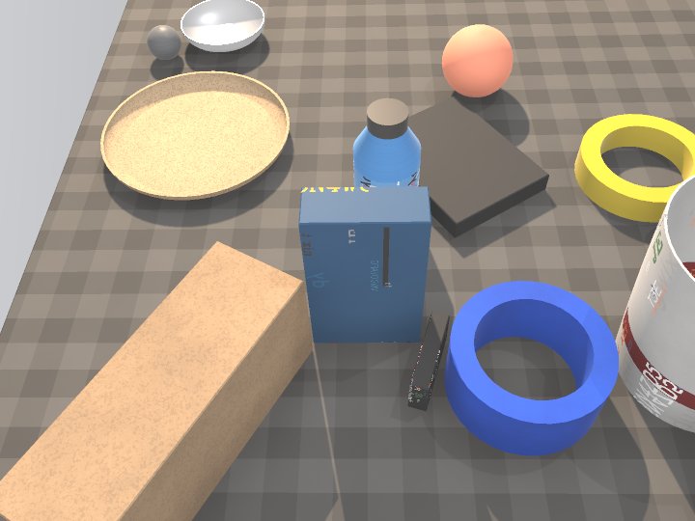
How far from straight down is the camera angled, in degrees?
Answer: Approximately 38°.
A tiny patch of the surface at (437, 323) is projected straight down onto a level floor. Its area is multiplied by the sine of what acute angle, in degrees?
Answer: Approximately 90°.
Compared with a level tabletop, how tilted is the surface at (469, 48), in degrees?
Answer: Approximately 38°.
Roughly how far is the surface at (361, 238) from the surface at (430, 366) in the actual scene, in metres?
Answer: Approximately 0.104 m.
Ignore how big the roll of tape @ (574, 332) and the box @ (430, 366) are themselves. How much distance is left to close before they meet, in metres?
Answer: Approximately 0.004 m.
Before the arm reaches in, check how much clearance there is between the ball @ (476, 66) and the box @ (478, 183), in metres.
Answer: Approximately 0.008 m.
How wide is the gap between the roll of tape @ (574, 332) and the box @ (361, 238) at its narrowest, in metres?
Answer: Approximately 0.023 m.
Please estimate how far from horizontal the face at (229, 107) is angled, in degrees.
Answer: Approximately 0°.
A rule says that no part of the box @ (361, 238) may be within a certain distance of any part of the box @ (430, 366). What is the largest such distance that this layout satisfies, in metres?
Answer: Approximately 0.005 m.
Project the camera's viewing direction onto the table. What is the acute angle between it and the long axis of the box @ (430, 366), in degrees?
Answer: Approximately 20°.
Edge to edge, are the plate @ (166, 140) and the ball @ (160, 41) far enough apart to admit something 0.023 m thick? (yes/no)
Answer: Yes.
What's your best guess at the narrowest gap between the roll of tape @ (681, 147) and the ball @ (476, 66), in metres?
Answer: Approximately 0.092 m.
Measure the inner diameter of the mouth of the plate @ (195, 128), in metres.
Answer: Approximately 0.167 m.
